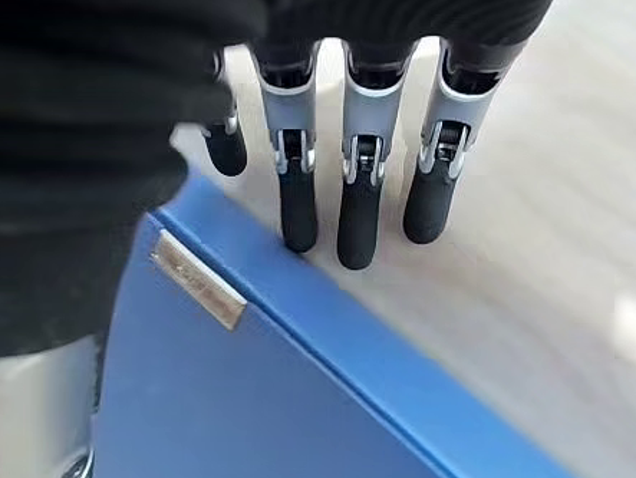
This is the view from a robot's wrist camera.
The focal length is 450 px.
[INFO] lens-to-spot at pixel (483, 424) distance (centimetres): 12.5
[INFO] farther object (the spot at pixel (68, 359) | the spot at pixel (386, 91)): spot at pixel (386, 91)
[INFO] farther from camera (the spot at pixel (92, 333) vs the spot at pixel (516, 183)): spot at pixel (516, 183)
[INFO] the spot at pixel (534, 465) depth estimate (centimetres): 12.1
[INFO] sensor-to-spot at pixel (452, 127) distance (centimetres): 12.2
